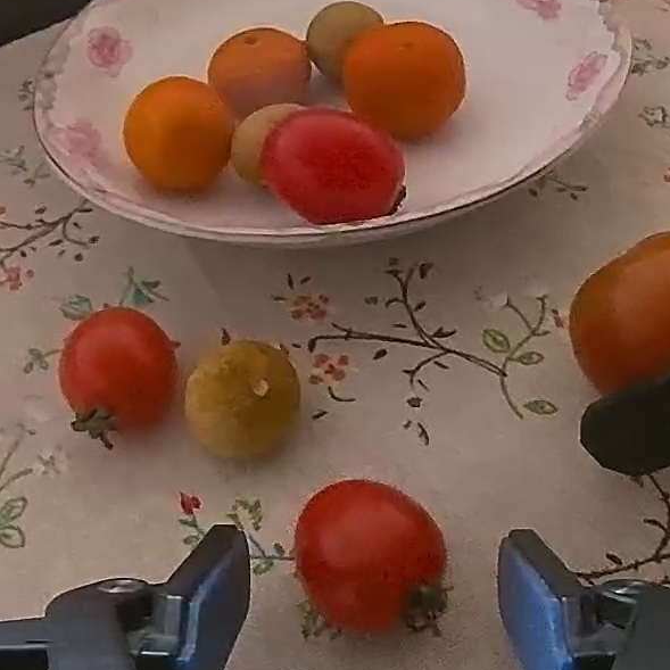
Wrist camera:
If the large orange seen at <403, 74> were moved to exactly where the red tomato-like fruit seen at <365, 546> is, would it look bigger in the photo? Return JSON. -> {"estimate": "yes"}
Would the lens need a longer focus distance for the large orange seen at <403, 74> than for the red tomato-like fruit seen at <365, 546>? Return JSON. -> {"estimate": "yes"}
